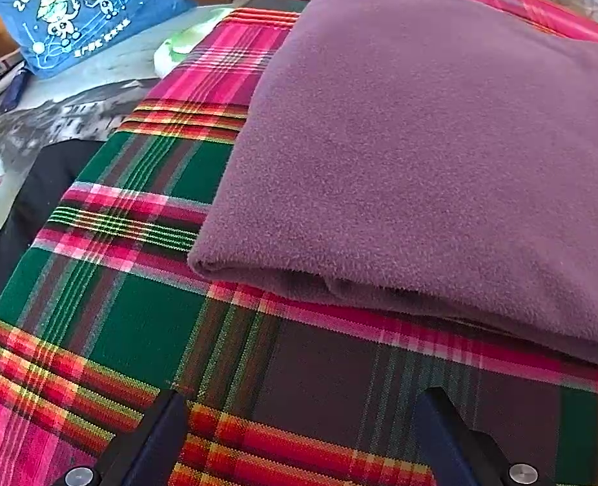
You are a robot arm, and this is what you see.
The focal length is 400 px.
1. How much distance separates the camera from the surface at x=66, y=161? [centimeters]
30.3 cm
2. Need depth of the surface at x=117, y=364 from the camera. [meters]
0.125 m
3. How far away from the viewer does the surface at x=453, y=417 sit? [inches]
3.7 in
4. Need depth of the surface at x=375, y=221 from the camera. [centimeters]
11.0 cm
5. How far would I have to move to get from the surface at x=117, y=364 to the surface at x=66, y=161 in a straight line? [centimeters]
25.4 cm
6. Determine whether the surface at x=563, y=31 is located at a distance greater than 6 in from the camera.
Yes
